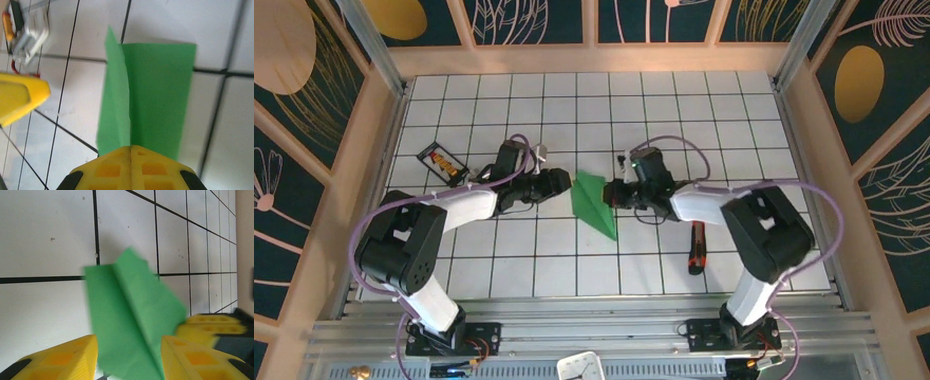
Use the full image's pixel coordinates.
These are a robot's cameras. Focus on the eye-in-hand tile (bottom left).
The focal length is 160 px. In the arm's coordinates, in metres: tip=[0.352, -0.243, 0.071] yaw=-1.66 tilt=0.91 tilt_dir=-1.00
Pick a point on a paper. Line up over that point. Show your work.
Paper: at (131, 320)
Where the gripper would land: (77, 327)
Gap right in the image ≈ 0.062 m
Gap up in the image ≈ -0.001 m
Image right, in the arm's axes = (cos(yaw), sin(yaw)) = (cos(-1.66), sin(-1.66)) = (-0.089, -0.996)
Image up, in the arm's axes = (-sin(yaw), cos(yaw)) = (0.996, -0.089)
Move = gap right * image right + gap up * image up = 0.062 * (-0.089, -0.996) + (-0.001) * (0.996, -0.089) = (-0.007, -0.062) m
Target = tip + move = (0.352, -0.243) + (-0.007, -0.062) = (0.345, -0.305) m
Distance to move = sqrt((-0.007)^2 + (-0.062)^2) = 0.062 m
Lined up already (within 0.02 m)? 0.062 >= 0.02, so no
